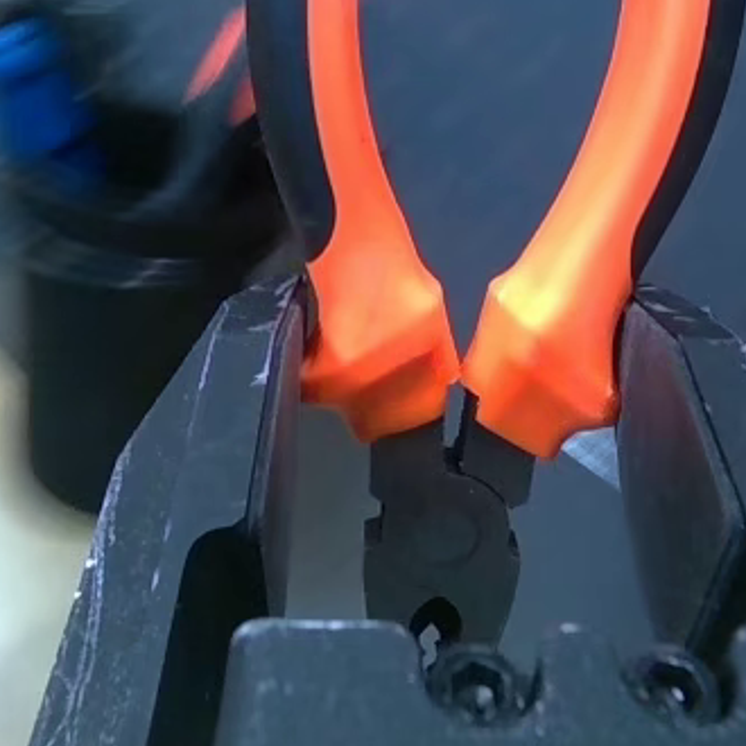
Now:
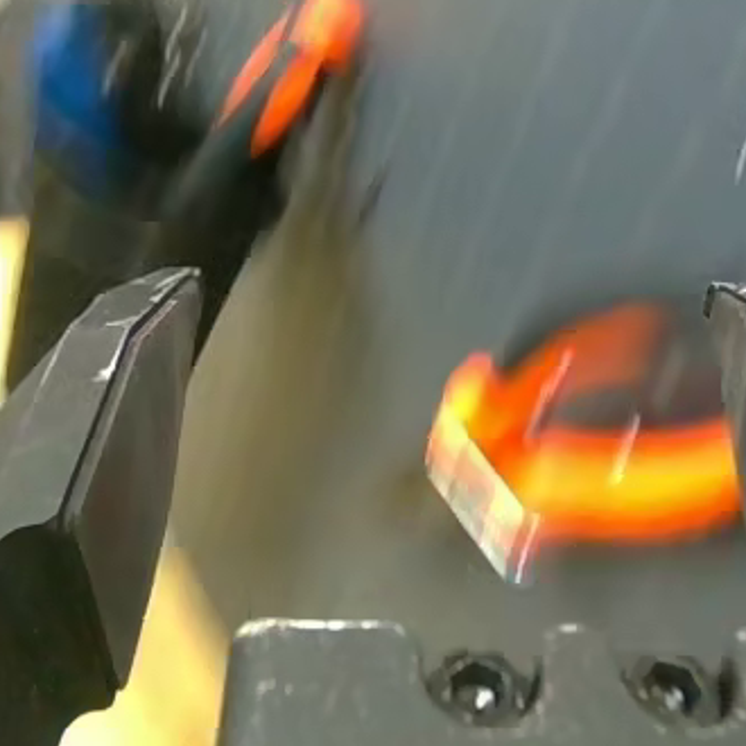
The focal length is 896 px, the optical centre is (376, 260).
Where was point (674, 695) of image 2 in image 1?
on the gripper
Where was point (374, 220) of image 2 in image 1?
hidden
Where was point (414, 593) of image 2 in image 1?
hidden
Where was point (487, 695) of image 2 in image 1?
on the gripper
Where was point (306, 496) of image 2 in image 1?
[330, 477]
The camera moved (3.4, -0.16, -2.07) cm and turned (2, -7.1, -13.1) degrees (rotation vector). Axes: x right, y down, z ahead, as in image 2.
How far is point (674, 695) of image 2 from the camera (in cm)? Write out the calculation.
Same point in image 1: it moves with the camera, so can't triangulate
Depth by eye ≈ 6.0 cm
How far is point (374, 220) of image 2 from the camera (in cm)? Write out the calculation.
Same point in image 1: hidden, so can't triangulate
Depth by eye ≈ 31.3 cm
